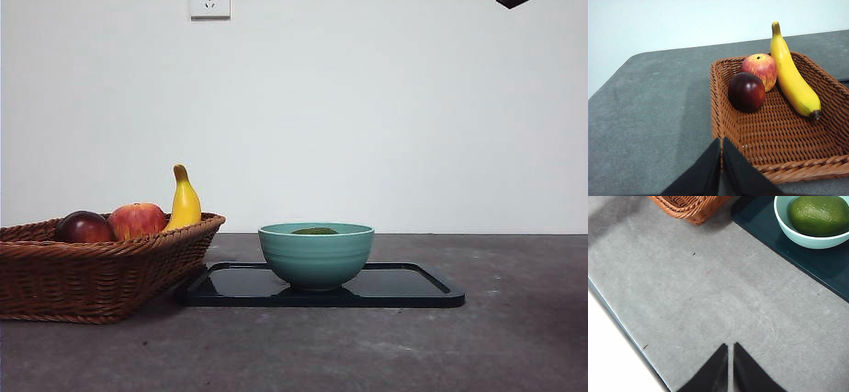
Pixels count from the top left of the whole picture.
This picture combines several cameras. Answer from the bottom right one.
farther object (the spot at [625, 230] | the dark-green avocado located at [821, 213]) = spot at [625, 230]
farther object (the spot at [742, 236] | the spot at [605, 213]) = spot at [605, 213]
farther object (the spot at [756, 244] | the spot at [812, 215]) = spot at [756, 244]
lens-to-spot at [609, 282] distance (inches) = 16.1
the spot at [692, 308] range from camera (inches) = 14.0
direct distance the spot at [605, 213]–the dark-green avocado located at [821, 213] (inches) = 15.3
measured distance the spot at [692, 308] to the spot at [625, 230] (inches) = 8.1
